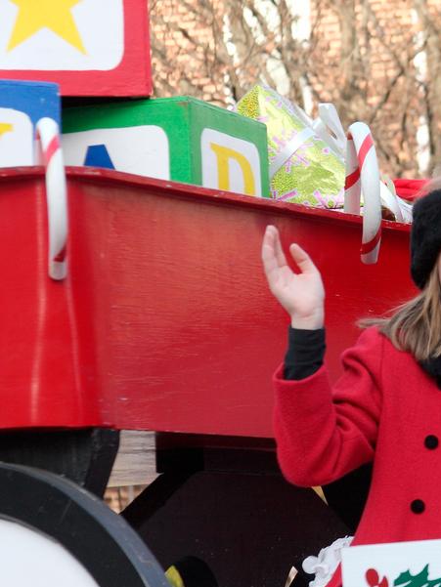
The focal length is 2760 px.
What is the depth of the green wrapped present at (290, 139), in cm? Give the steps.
Edges: (265, 84), (314, 207)
True span ≈ 33.4 cm
Span in the image = √((314 − 265)² + (207 − 84)²) = 132 px
Depth = focal length × true span ÷ span in the image = 2760 × 33.4 ÷ 132 = 698.4 cm
